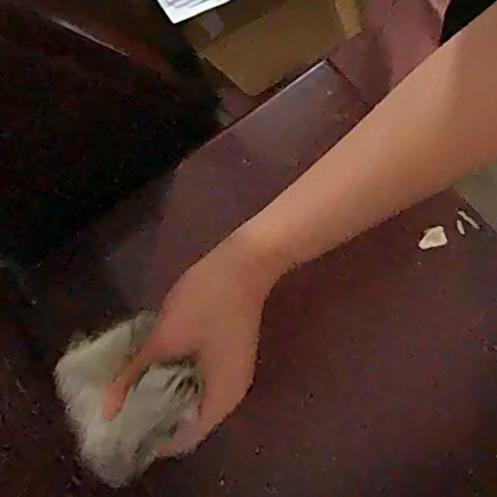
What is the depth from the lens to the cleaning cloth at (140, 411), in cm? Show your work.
Opposite edges: (75, 341), (137, 476)
Physical span across the view: about 9.4 cm
Span in pixels = sqrt((137 - 75)^2 + (476 - 341)^2) = 149 px
Focal length: about 530 px
Depth = focal length * physical span / span in pixels = 530 * 9.4 / 149 = 33.4 cm
